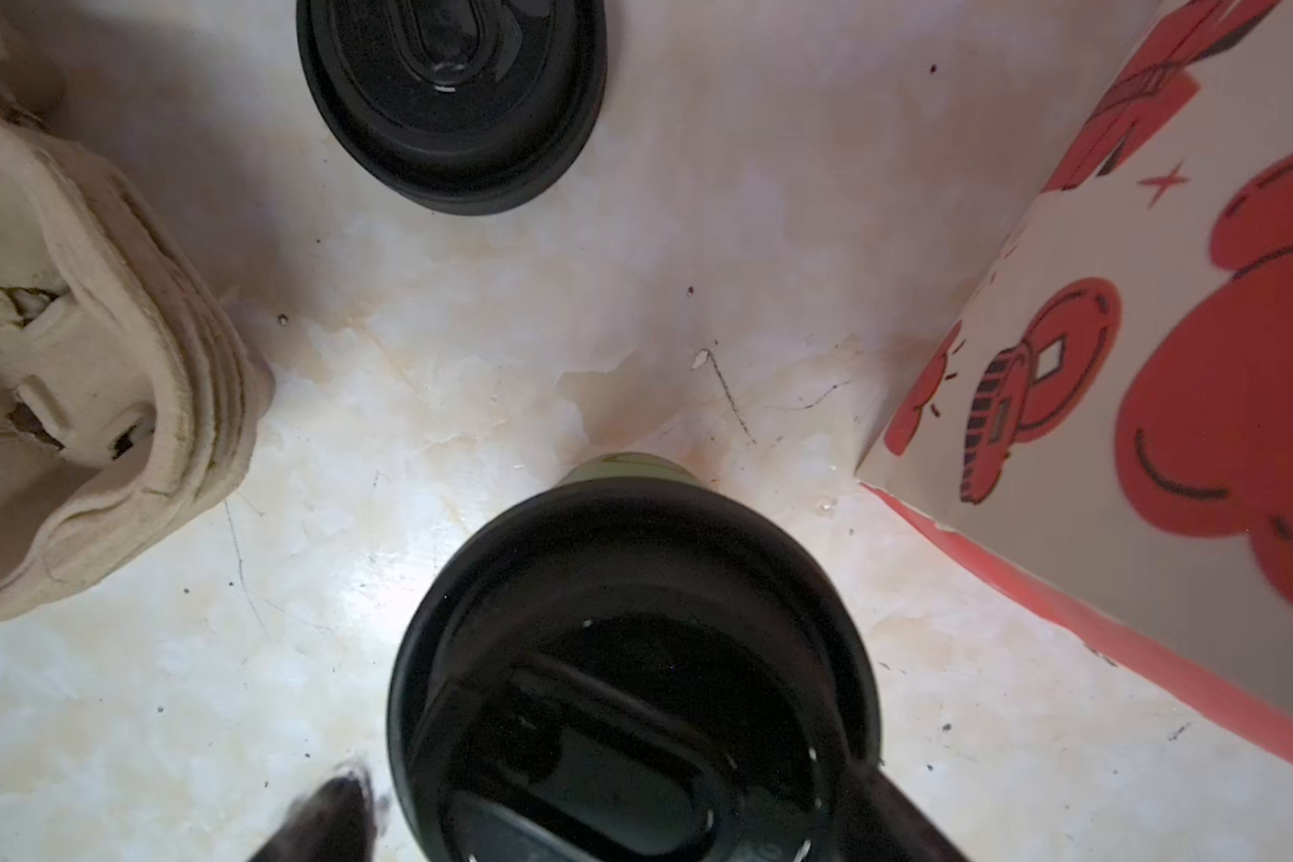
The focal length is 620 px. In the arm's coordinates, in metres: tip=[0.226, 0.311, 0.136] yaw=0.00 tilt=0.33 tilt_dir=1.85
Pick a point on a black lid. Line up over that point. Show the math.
Black lid: pixel (447, 14)
Where the gripper would land: (597, 781)
Gap right in the picture ≈ -0.048 m
Gap up in the picture ≈ 0.147 m
Picture right, in the arm's axes = (cos(yaw), sin(yaw)) = (cos(0.00), sin(0.00)) = (1.000, 0.000)
Picture up, in the arm's axes = (-sin(yaw), cos(yaw)) = (0.000, 1.000)
Move = gap right * picture right + gap up * picture up = -0.048 * (1.000, 0.000) + 0.147 * (0.000, 1.000) = (-0.048, 0.147) m
Target = tip + move = (0.226, 0.311) + (-0.048, 0.147) = (0.178, 0.458) m
Distance to move = sqrt((-0.048)^2 + 0.147^2) = 0.155 m
Lined up before moving (within 0.02 m)? 0.155 >= 0.02, so no
